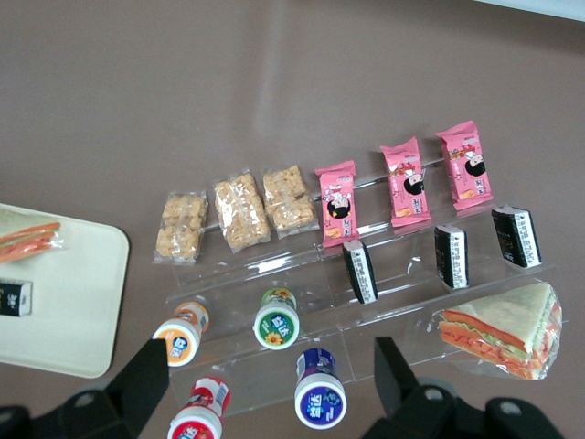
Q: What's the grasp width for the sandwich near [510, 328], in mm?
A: Approx. 109 millimetres
